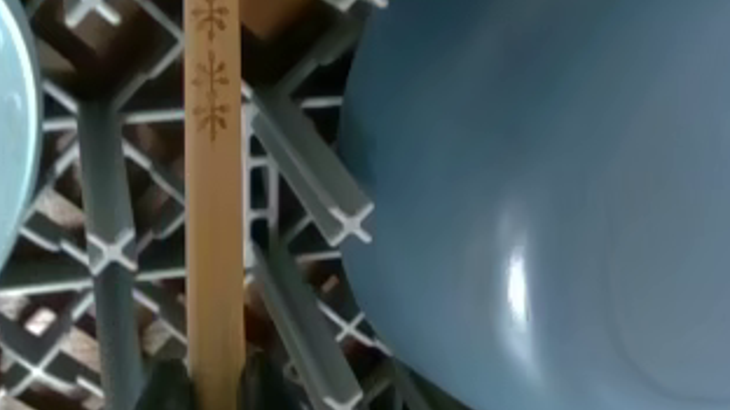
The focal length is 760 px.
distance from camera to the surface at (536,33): 16 centimetres
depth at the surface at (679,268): 20 centimetres
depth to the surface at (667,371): 21 centimetres
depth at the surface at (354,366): 30 centimetres
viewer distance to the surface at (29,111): 16 centimetres
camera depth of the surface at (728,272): 20 centimetres
